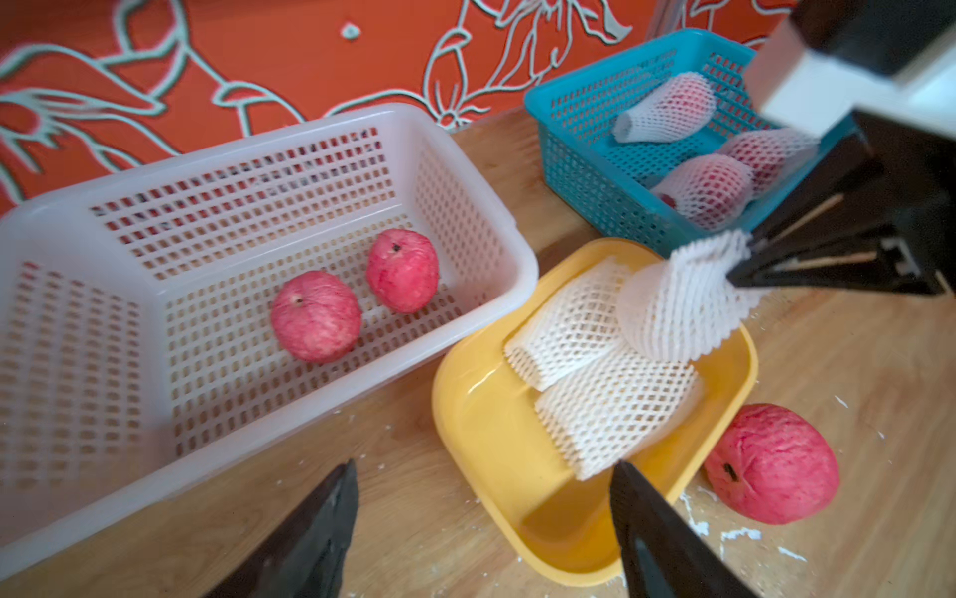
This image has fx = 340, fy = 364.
Question: For alignment with the yellow tray at pixel [497, 456], what lateral step should the arm take? A rough figure will do.
Answer: 1 centimetre to the right

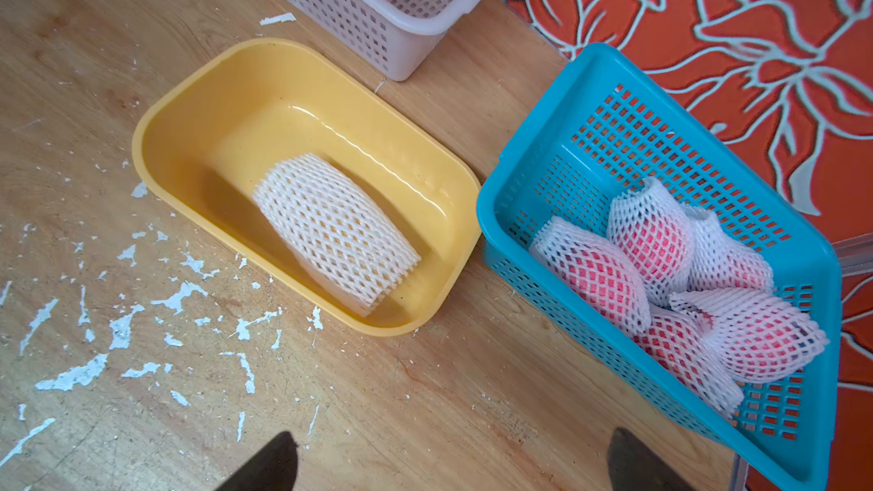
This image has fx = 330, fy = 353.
Question: For alignment with the yellow tub at pixel [150, 125], what lateral step should the arm take? A rough figure will do.
Answer: 21 centimetres to the left

